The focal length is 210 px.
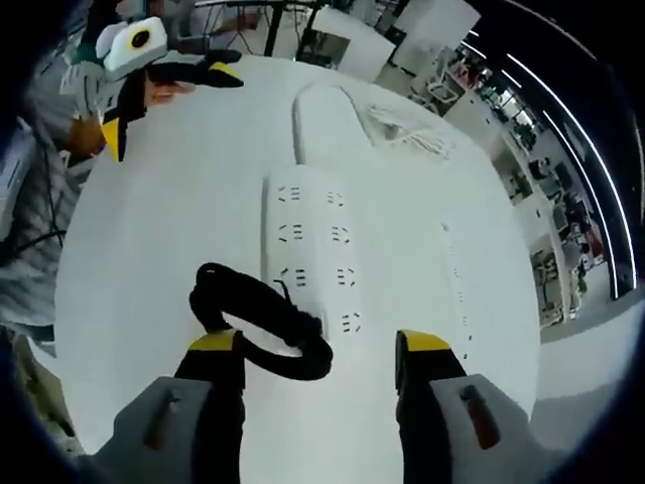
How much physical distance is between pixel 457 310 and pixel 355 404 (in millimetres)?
214

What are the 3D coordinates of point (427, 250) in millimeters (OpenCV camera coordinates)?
(163, 14, 297)

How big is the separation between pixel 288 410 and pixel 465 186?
56.7 cm

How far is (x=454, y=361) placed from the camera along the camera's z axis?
0.07 m

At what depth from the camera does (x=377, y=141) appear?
0.36 meters

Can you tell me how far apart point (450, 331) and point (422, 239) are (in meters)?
0.15

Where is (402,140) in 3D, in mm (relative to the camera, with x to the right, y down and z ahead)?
(164, -202, 371)

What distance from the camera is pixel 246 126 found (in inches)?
10.98

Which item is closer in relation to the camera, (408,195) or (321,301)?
(321,301)

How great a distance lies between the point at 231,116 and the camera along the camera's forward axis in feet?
0.92

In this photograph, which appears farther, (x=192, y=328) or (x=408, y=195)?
(x=408, y=195)

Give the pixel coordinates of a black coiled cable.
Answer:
(256, 317)

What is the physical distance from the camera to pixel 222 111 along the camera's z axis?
0.28 meters

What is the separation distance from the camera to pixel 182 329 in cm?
16.1

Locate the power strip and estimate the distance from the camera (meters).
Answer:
(307, 247), 0.202 meters

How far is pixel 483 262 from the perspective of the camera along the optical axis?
347 mm

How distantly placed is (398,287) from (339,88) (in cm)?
45.7

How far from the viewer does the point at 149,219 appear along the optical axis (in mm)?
186

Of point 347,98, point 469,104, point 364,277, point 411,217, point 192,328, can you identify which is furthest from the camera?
point 469,104
